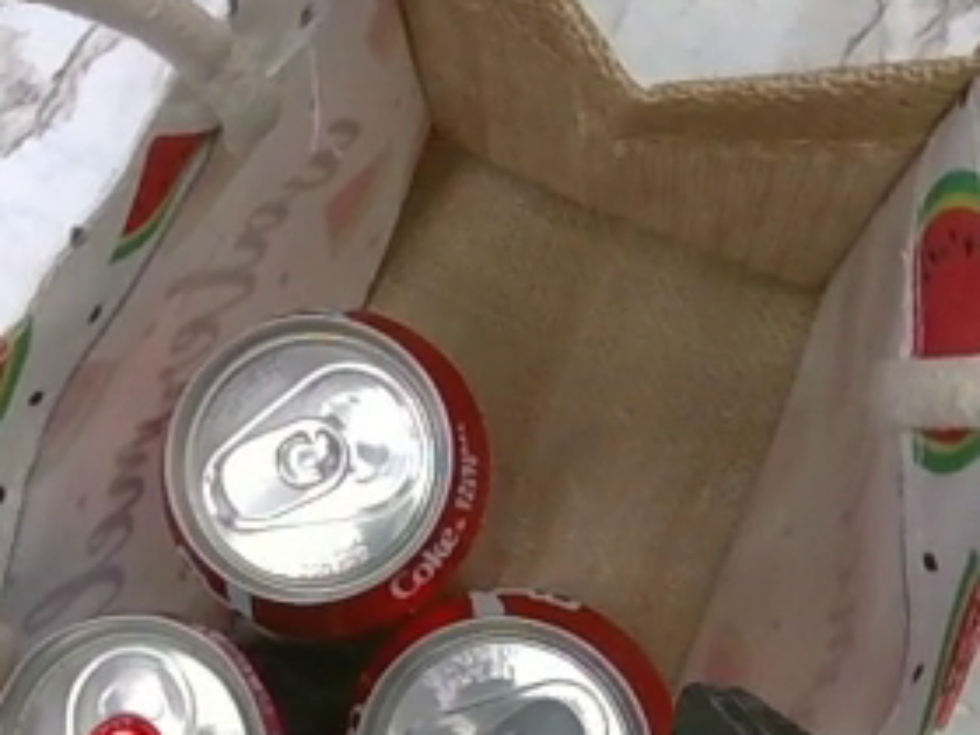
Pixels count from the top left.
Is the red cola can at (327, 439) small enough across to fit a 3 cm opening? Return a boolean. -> False
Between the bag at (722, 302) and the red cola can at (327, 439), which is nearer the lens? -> red cola can
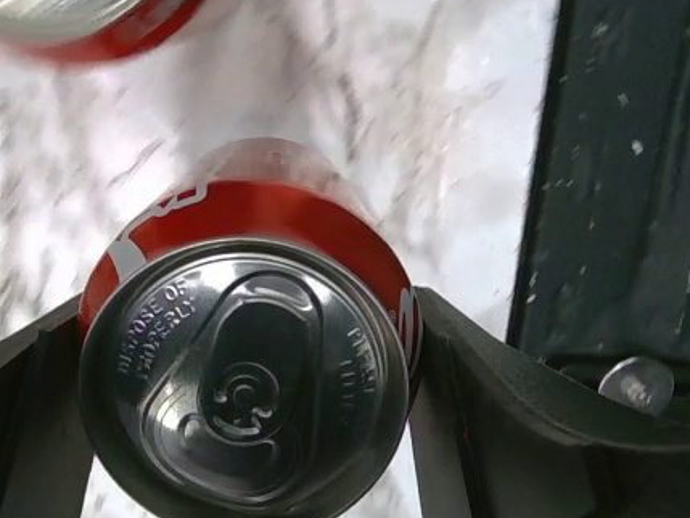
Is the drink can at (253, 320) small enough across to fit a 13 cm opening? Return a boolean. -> True
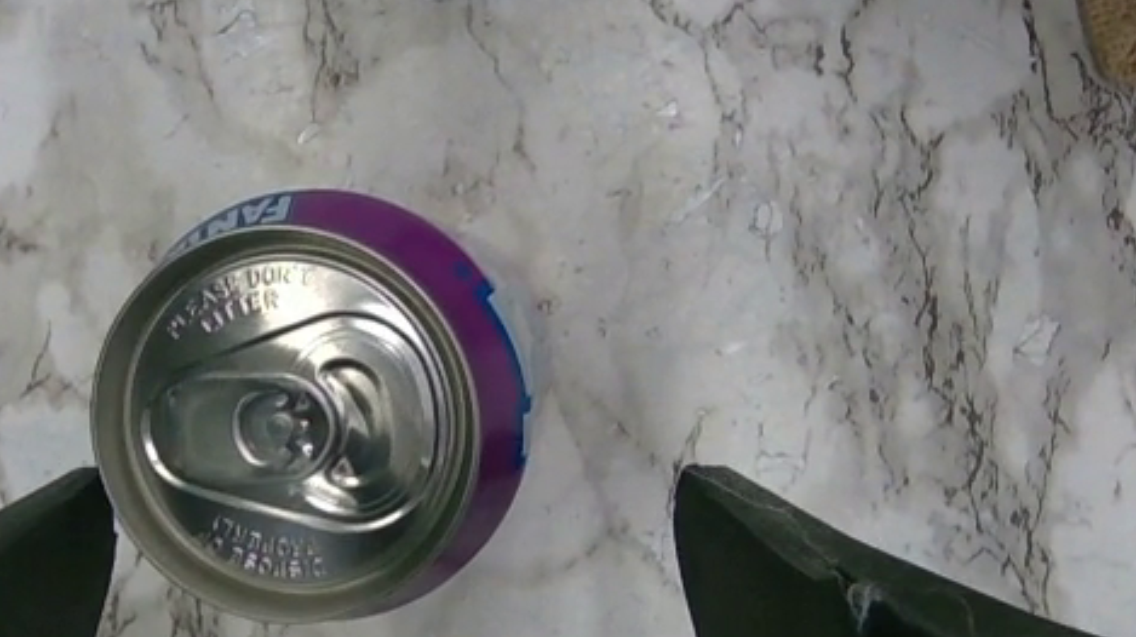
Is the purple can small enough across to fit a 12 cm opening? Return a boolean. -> True
